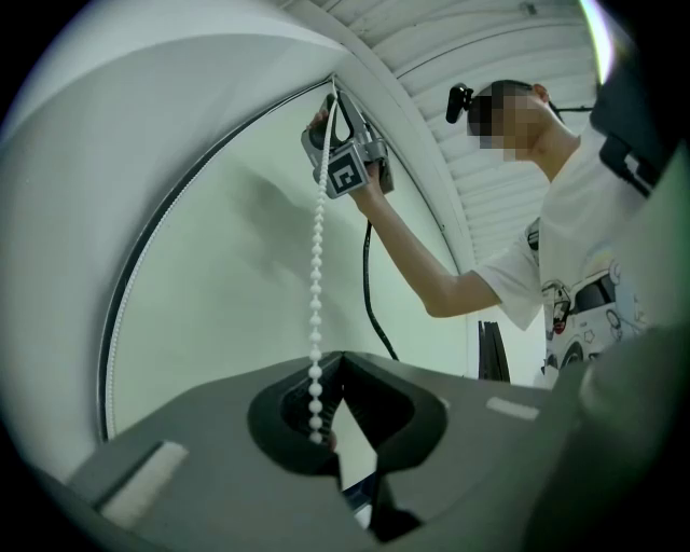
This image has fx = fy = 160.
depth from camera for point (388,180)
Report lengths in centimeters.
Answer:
27.5 cm
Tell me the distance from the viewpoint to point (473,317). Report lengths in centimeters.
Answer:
216.0 cm
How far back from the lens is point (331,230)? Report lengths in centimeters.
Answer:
36.9 cm
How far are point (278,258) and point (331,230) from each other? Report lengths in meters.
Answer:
0.152 m
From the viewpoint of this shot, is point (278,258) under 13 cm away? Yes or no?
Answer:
no
